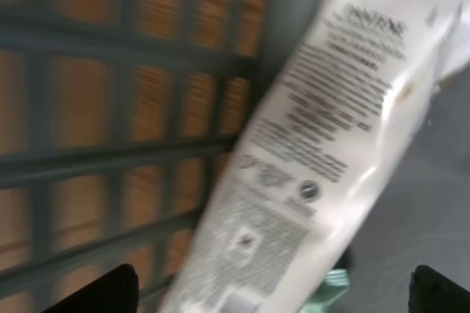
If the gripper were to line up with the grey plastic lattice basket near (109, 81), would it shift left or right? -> left
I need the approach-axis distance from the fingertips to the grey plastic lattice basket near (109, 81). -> about 2.6 cm
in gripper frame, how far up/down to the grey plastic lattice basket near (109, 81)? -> up by 5.6 cm
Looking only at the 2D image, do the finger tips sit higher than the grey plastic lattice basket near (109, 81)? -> no
